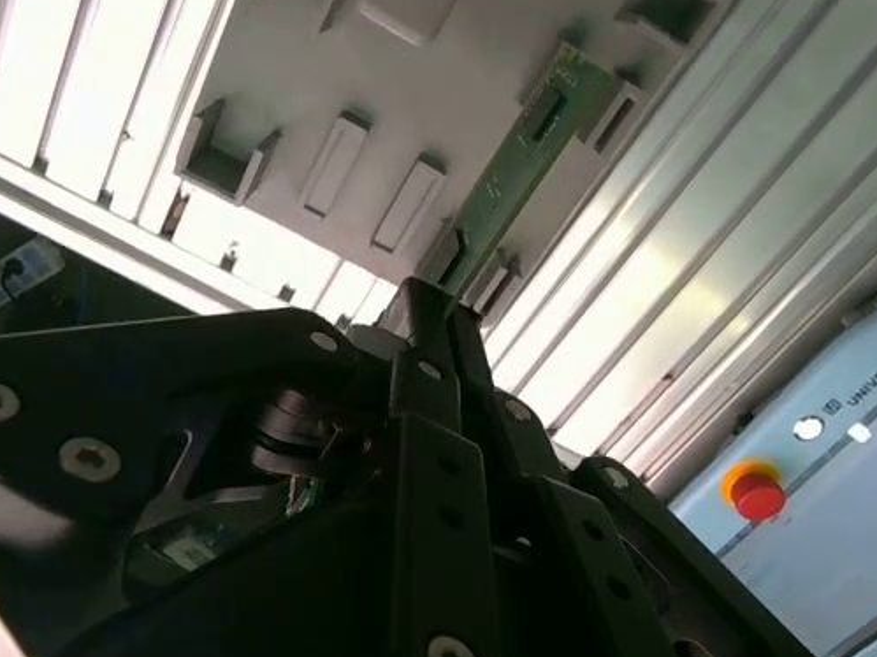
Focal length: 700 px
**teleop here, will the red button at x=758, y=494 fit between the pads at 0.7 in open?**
no

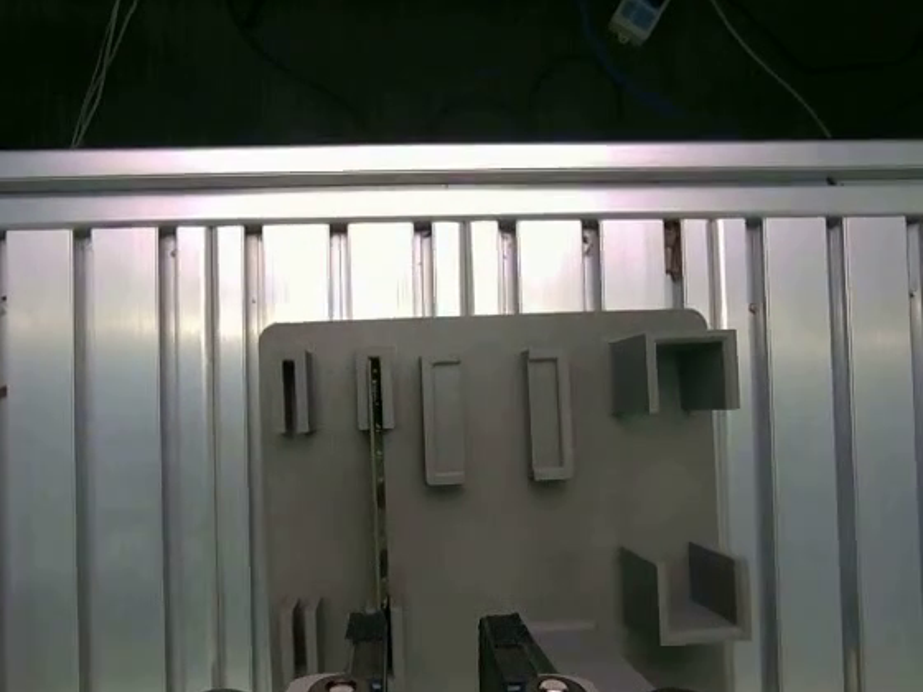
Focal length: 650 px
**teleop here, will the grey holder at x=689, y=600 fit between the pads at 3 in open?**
yes

